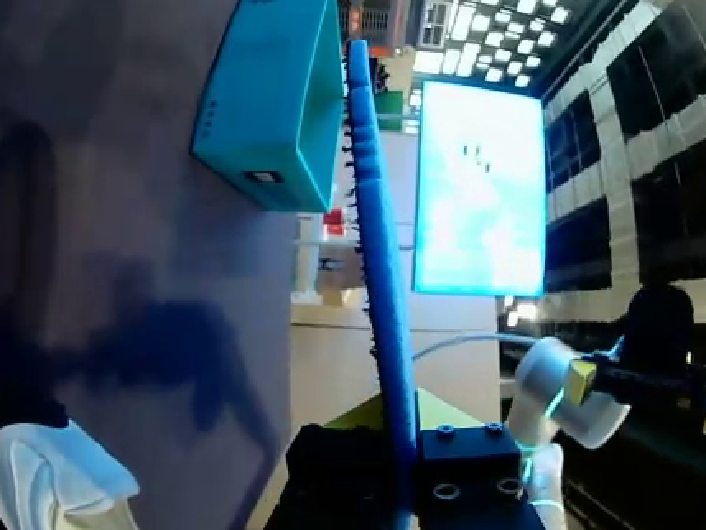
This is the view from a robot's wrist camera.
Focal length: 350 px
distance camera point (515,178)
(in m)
1.491 m

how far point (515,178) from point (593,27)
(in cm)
646.7 cm

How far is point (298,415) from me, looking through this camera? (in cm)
212.9 cm

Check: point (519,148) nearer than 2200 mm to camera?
yes

